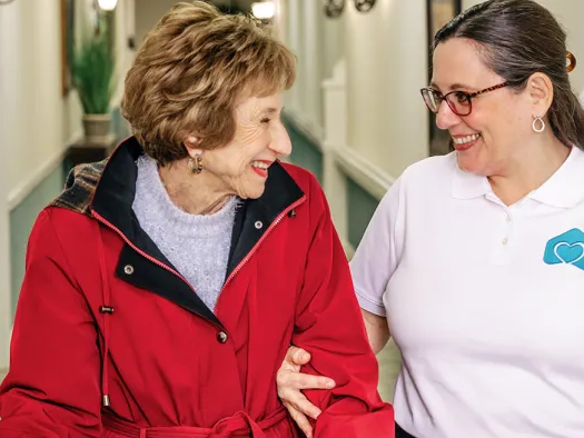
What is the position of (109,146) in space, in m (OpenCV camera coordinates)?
(-1.51, -0.60, 10.10)

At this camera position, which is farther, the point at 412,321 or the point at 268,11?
the point at 268,11

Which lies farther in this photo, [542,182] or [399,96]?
[399,96]

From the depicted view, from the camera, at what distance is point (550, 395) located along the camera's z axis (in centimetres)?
203

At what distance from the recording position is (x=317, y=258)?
1.96 m

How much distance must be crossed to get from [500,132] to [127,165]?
0.67 metres

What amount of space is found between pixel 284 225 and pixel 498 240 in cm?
42

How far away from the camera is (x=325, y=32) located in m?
13.4

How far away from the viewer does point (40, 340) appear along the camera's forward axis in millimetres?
1837

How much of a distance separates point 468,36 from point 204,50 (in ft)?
1.86

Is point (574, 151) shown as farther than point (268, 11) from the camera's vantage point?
No

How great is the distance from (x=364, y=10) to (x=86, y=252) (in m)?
7.12

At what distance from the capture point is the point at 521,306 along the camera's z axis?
2.04 meters

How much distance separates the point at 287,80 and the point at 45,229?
434mm

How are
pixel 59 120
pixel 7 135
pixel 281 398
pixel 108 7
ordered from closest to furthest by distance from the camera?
pixel 281 398 < pixel 7 135 < pixel 59 120 < pixel 108 7

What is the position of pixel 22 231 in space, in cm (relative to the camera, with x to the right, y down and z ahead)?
(-159, 8, 725)

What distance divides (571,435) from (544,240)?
1.10 feet

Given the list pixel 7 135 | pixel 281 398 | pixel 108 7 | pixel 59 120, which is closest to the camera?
pixel 281 398

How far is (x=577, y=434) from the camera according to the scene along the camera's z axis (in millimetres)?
2037

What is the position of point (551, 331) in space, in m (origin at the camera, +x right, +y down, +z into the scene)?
(0.44, 0.19, 2.01)

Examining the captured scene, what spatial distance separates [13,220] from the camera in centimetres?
681

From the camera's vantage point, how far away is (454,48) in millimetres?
2146

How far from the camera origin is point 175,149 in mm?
1865
